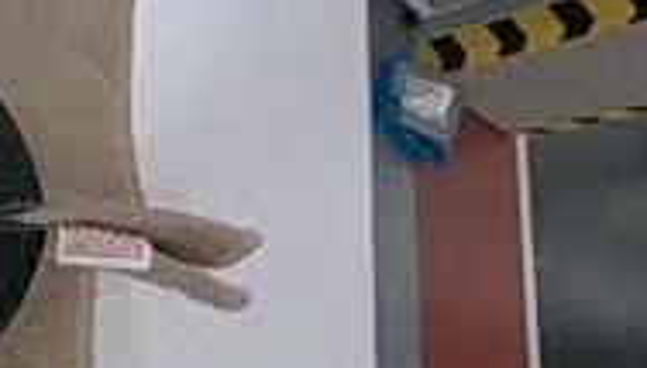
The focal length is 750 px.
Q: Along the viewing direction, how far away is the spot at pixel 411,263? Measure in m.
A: Roughly 2.22 m.
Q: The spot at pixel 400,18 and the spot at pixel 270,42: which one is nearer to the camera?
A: The spot at pixel 270,42 is closest.
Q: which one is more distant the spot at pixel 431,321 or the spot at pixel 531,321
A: The spot at pixel 531,321 is deeper.
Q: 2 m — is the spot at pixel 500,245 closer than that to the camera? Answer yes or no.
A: No
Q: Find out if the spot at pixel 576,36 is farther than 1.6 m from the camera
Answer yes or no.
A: Yes
